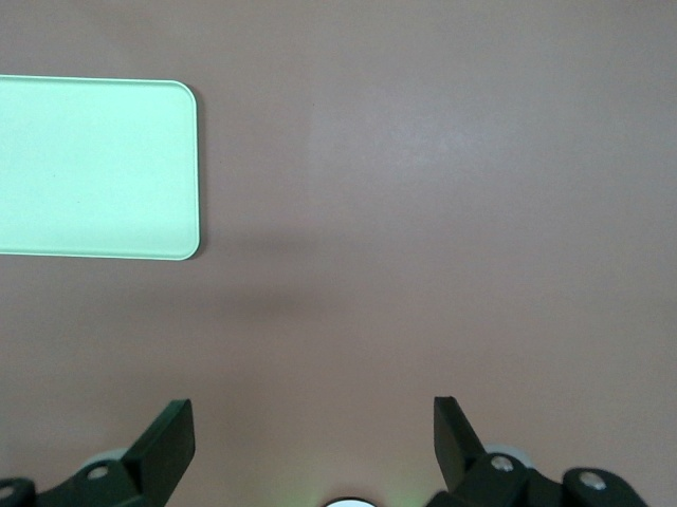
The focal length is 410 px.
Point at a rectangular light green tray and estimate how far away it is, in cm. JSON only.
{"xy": [99, 152], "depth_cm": 61.4}
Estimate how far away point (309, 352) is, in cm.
66.8
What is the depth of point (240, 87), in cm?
59.6
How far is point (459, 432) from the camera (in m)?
0.120
